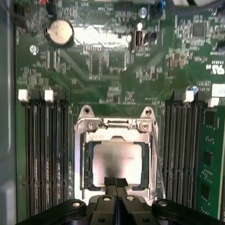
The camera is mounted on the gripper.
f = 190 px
Could you work out the distance between the metal-framed socket @ <77, 160> and the cpu @ <116, 160>? Roughly is fine. -> 4 cm.
What's the depth of the green module @ <210, 160> in this frame? Roughly is fine. -> 16 cm.
Using depth, how far is the point at <57, 160> from the green module @ <210, 160>? Roughly is fine. -> 13 cm.
what is distance of the metal-framed socket @ <77, 160> to the camera
Roughly is fine. -> 17 cm.
Camera distance of the cpu @ <116, 160>? Roughly is fine. -> 16 cm.
Estimate the distance between the camera and the point at <57, 160>. Roughly is fine. -> 17 cm.
What's the range from the camera to the point at <15, 154>? Roughly is fine. -> 16 cm.
